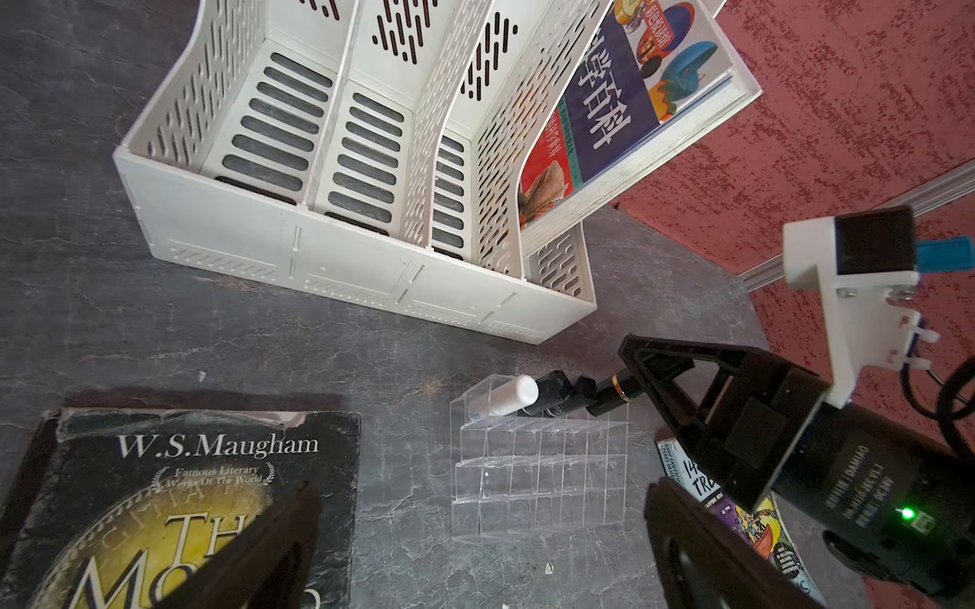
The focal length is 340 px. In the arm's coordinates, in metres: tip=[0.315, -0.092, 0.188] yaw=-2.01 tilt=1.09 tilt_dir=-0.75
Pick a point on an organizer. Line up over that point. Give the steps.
Organizer: at (536, 472)
Where the gripper would land: (355, 510)
Offset right in the image ≈ 0.157 m
Offset up in the image ≈ 0.030 m
Image right, in the arm's axes = (cos(yaw), sin(yaw)) = (cos(-2.01), sin(-2.01)) = (-0.425, -0.905)
Image up, in the arm's axes = (-sin(yaw), cos(yaw)) = (0.905, -0.425)
Move = offset right × image right + offset up × image up = 0.157 × (-0.425, -0.905) + 0.030 × (0.905, -0.425) = (-0.040, -0.155) m
New position = tip + move = (0.315, -0.092) + (-0.040, -0.155) = (0.275, -0.247) m
Length of the move = √((-0.040)² + (-0.155)²) = 0.160 m
Lined up before the move (within 0.02 m)? 0.160 ≥ 0.02, so no
